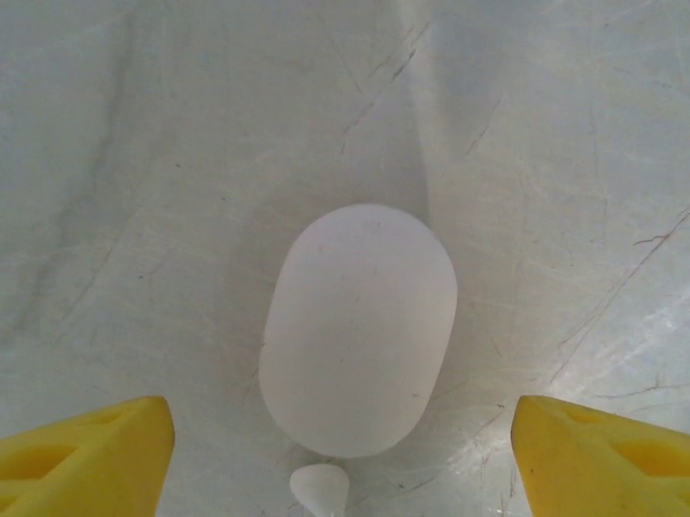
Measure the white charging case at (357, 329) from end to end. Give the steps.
Physical span: about 5.9 cm
Edges: (323, 455), (391, 208)
Span in the image = sqrt((391 - 323)^2 + (455 - 208)^2) = 256 px
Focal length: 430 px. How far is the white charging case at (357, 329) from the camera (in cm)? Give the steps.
Depth = focal length * physical span / span in the image = 430 * 5.9 / 256 = 9.9 cm
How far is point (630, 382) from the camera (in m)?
0.112
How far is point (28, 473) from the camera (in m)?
0.066
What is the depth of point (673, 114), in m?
0.104
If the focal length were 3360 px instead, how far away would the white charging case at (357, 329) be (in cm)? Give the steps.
Depth = focal length * physical span / span in the image = 3360 * 5.9 / 256 = 77.4 cm
